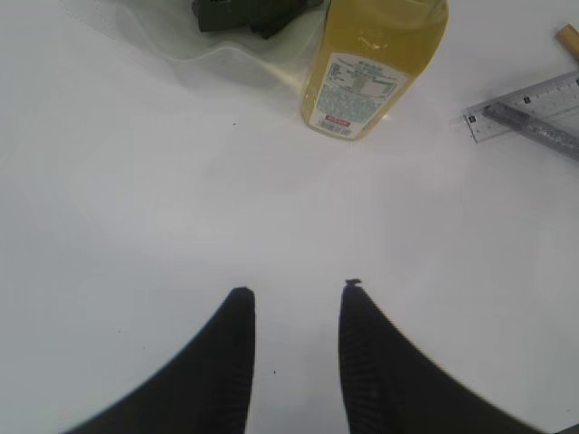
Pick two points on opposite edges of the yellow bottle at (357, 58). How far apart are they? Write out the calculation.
Actual size ≈ 5.3 cm
Edges: (320, 48), (417, 76)
Size in pixels = √((417 − 320)² + (76 − 48)²) = 101 px
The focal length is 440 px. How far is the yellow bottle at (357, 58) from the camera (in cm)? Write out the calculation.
Depth = focal length × actual size ÷ size in pixels = 440 × 5.3 ÷ 101 = 23.1 cm
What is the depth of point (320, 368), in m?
0.323
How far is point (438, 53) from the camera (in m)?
0.369
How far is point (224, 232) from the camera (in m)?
0.330
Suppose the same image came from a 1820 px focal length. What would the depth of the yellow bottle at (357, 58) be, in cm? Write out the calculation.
Depth = focal length × actual size ÷ size in pixels = 1820 × 5.3 ÷ 101 = 95.5 cm
